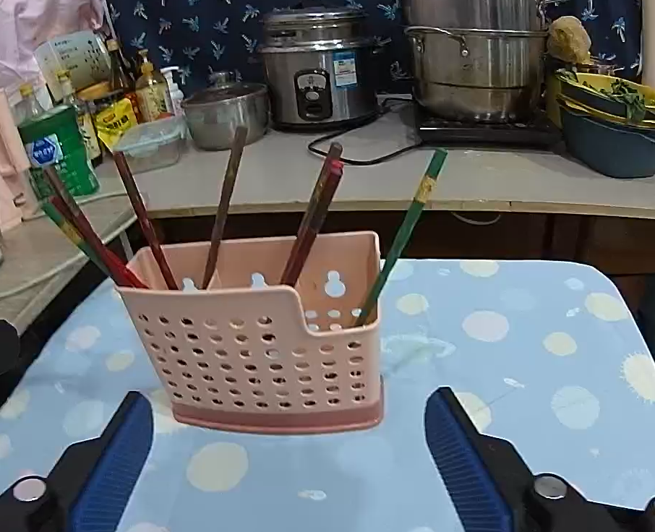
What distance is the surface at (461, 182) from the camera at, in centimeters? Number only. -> 66.2
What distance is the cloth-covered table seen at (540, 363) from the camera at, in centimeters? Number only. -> 38.2
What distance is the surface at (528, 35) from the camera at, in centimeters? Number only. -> 66.1
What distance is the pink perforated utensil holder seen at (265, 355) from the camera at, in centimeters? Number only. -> 30.9
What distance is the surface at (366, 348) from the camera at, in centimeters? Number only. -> 30.9
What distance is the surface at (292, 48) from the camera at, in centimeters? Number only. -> 82.2
